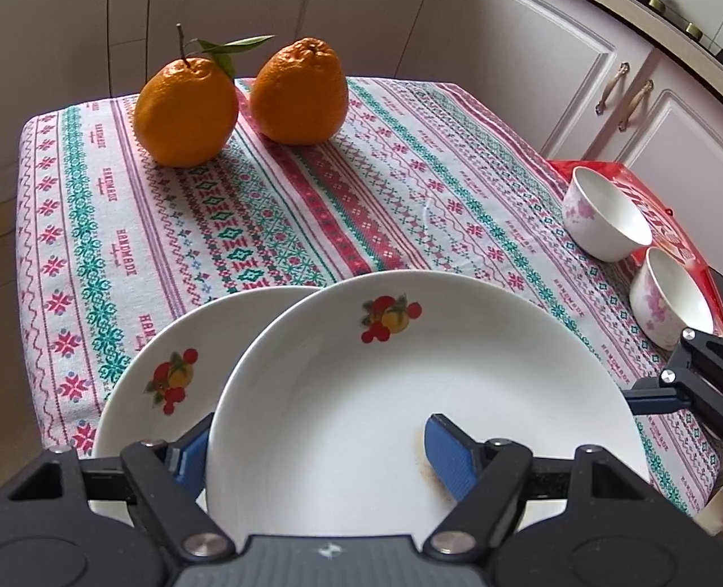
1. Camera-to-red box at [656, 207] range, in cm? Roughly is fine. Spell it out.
sixty-one centimetres
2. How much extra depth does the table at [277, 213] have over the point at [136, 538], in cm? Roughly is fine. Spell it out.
twenty-three centimetres
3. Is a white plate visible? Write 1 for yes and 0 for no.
1
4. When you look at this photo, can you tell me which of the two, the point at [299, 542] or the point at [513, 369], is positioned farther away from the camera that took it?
the point at [513, 369]
